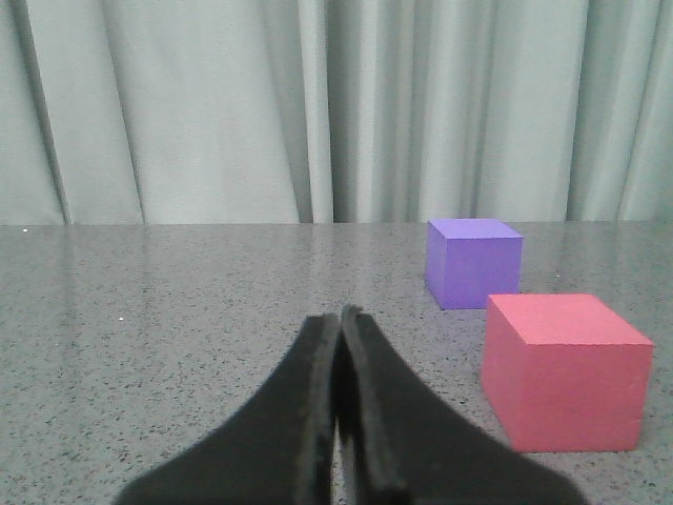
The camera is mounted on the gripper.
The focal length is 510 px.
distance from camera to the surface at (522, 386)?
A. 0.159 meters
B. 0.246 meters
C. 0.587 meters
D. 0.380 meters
B.

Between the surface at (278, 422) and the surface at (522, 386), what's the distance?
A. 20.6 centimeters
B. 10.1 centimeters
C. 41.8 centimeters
A.

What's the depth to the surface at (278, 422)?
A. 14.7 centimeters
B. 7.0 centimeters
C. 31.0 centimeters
B.

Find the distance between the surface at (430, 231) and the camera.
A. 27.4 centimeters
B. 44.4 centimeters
B.

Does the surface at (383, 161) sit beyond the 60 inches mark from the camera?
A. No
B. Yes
A.

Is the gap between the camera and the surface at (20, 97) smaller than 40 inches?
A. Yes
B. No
A.

